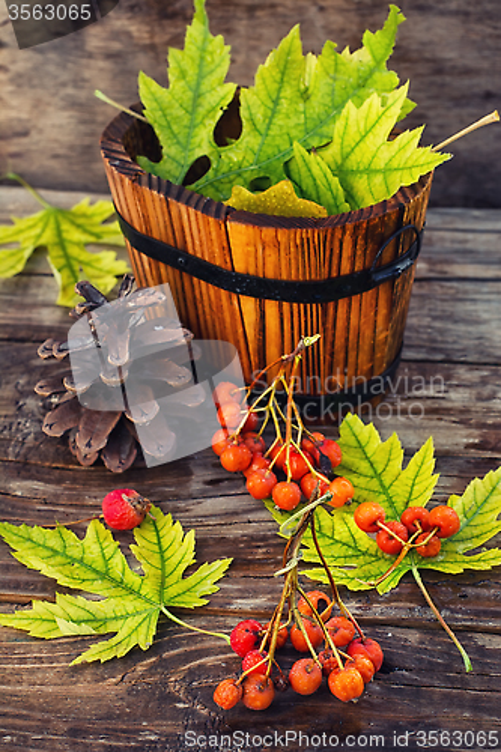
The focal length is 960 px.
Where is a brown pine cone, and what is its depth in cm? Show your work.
Position in the image: (110, 376)
Edge pixels: (106, 465), (133, 277)
Apparent span = √((133 - 106)² + (465 - 277)²) = 190 px
Real span ≈ 7.8 cm
Distance = focal length × real span / apparent span = 960 × 7.8 / 190 = 39.4 cm
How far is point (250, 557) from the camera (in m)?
0.376
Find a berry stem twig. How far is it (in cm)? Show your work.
Position in the image: (333, 582)
Edge pixels: (312, 515), (361, 638)
Apparent span = √((361 - 312)² + (638 - 515)²) = 132 px
Real span ≈ 4.3 cm
Distance = focal length × real span / apparent span = 960 × 4.3 / 132 = 31.3 cm
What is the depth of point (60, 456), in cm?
41.9
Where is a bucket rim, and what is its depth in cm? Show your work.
Position in the image: (226, 212)
Edge pixels: (103, 158), (400, 209)
Apparent span = √((400 - 103)² + (209 - 158)²) = 301 px
Real span ≈ 12.2 cm
Distance = focal length × real span / apparent span = 960 × 12.2 / 301 = 38.9 cm
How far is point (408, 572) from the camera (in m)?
0.367
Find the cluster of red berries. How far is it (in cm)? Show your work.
Position in the image: (304, 671)
Edge pixels: (215, 689), (375, 641)
Apparent span = √((375 - 215)² + (689 - 641)²) = 167 px
Real span ≈ 5.5 cm
Distance = focal length × real span / apparent span = 960 × 5.5 / 167 = 31.6 cm
